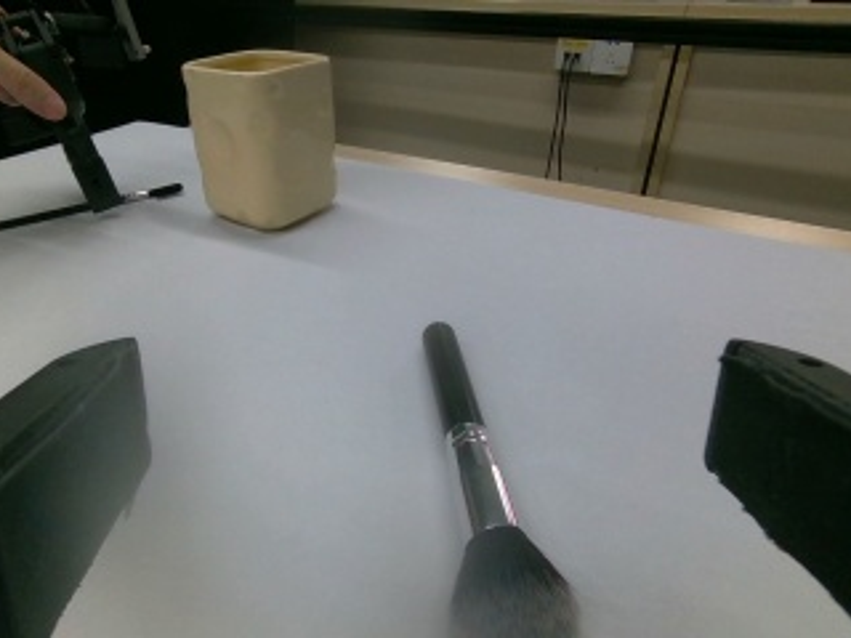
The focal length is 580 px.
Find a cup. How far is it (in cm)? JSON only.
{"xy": [259, 91], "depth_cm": 35.7}
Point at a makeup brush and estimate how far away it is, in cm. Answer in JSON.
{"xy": [514, 604], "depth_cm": 15.1}
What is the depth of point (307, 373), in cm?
27.6
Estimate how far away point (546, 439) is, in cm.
23.5
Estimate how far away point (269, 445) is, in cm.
23.5
